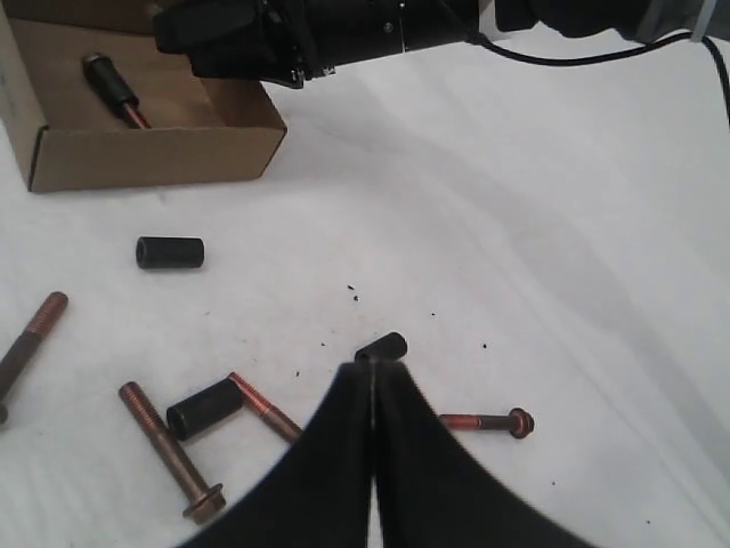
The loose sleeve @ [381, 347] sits 13.9 inches from the camera.
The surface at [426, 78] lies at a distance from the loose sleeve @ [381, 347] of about 16.0 inches.
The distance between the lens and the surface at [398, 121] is 22.4 inches.
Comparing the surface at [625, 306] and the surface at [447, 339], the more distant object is the surface at [625, 306].
